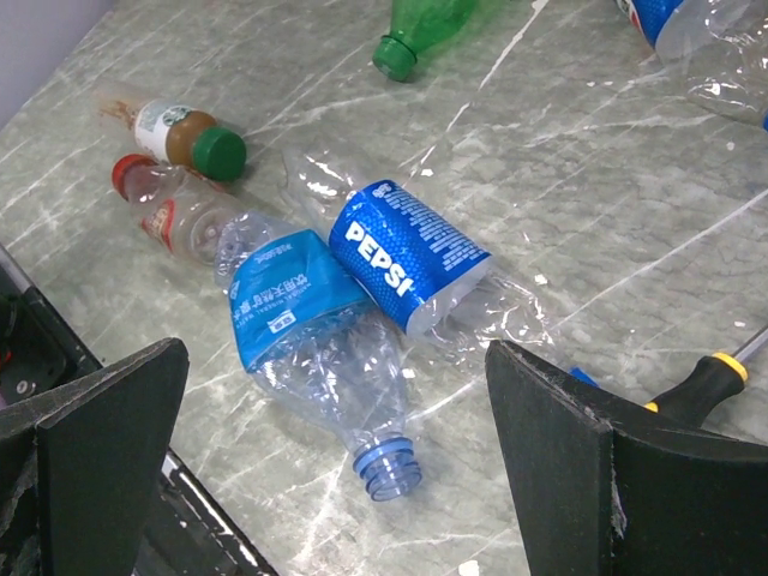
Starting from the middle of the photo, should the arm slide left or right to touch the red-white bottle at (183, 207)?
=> left
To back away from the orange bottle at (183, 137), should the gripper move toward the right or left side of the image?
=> right
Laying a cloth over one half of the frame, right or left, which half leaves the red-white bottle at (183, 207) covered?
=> left
